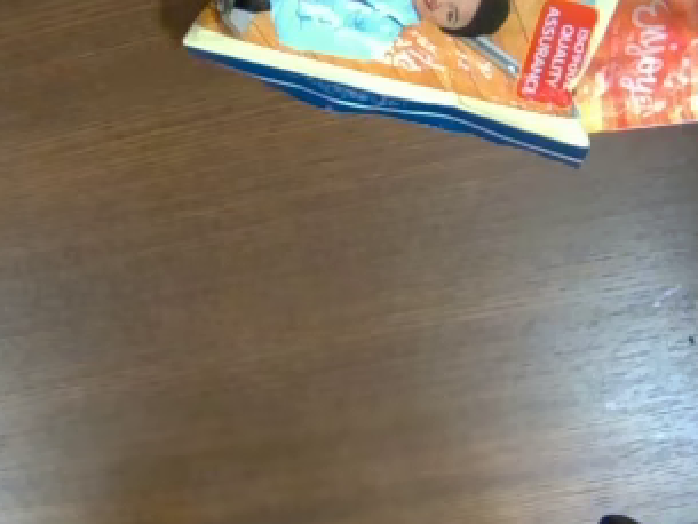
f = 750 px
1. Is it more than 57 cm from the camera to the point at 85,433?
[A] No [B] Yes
[A]
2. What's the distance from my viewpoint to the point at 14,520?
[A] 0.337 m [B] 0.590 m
[A]
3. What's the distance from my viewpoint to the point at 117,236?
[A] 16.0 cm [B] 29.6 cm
[B]
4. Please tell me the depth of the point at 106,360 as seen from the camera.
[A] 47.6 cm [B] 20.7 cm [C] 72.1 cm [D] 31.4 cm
[D]
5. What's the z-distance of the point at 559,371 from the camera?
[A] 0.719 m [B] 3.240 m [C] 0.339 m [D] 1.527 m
[C]
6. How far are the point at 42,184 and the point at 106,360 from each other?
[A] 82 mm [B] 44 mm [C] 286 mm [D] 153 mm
[A]
